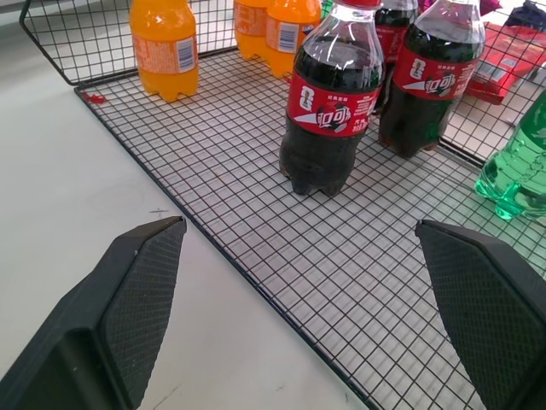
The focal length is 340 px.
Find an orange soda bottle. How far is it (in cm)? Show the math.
Position in the image: (165, 48)
Edges: (135, 52), (197, 48)
Span in pixels = √((197 − 135)² + (52 − 48)²) = 62 px
True span ≈ 6.1 cm
Distance from the camera = focal length × true span ÷ span in pixels = 340 × 6.1 ÷ 62 = 33.5 cm
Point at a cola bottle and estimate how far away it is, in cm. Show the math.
Position in the image: (332, 102)
Edges: (288, 89), (374, 102)
Span in pixels = √((374 − 288)² + (102 − 89)²) = 87 px
True span ≈ 6.1 cm
Distance from the camera = focal length × true span ÷ span in pixels = 340 × 6.1 ÷ 87 = 23.8 cm
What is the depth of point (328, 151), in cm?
25.1
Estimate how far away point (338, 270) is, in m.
0.243
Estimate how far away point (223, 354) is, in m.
0.193
